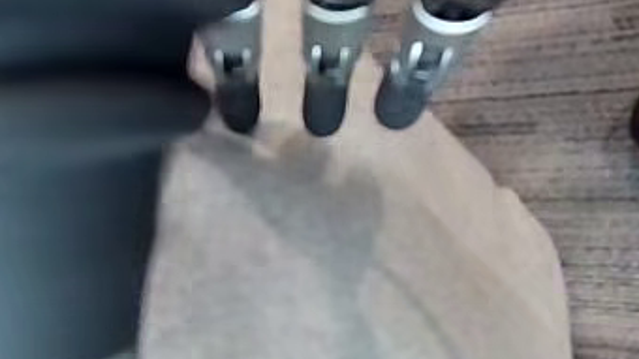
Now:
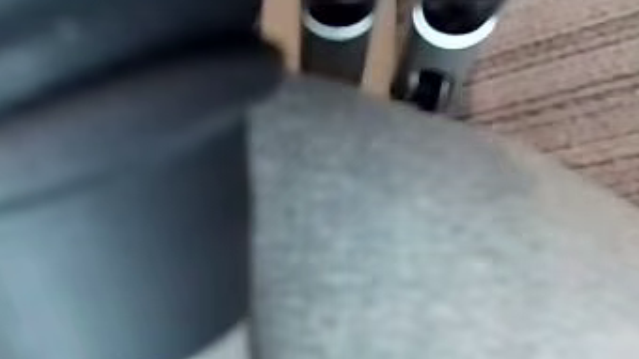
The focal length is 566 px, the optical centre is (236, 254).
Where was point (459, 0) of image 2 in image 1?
on the gripper
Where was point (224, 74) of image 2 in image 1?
on the gripper
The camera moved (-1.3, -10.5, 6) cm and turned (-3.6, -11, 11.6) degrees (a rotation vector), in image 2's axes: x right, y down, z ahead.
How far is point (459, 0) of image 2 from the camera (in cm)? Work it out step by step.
Same point in image 1: it moves with the camera, so can't triangulate
Depth ≈ 10.8 cm
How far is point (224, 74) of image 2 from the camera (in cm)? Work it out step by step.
Same point in image 1: it moves with the camera, so can't triangulate
Depth ≈ 6.1 cm
